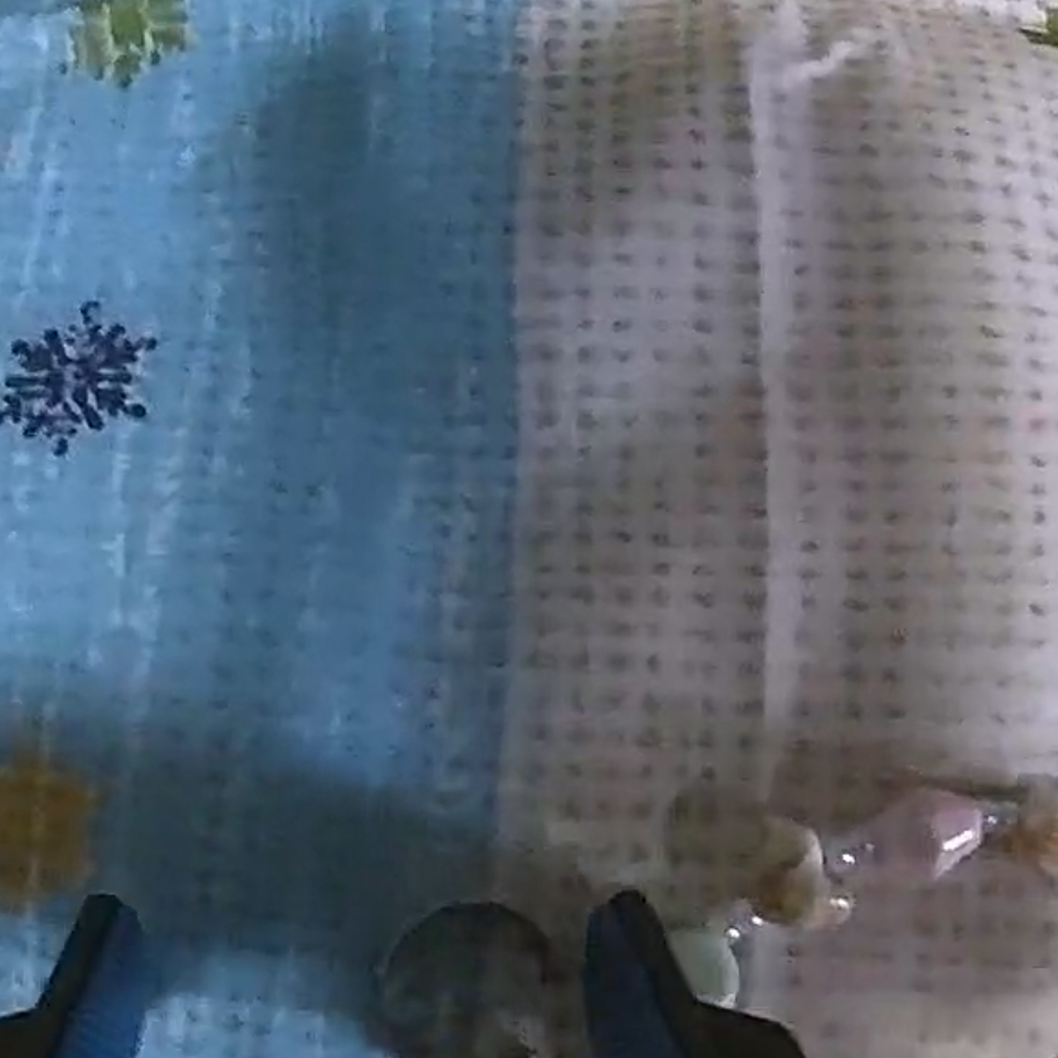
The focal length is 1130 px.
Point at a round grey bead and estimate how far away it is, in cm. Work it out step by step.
Pixel: (466, 991)
Endpoints: (392, 941), (543, 1042)
Span in pixels = √((543 − 392)² + (1042 − 941)²) = 182 px
Actual span ≈ 2.1 cm
Depth = focal length × actual span / span in pixels = 1130 × 2.1 / 182 = 13.0 cm
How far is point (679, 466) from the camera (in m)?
0.13
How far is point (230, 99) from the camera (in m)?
0.15
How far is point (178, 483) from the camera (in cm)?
14.1
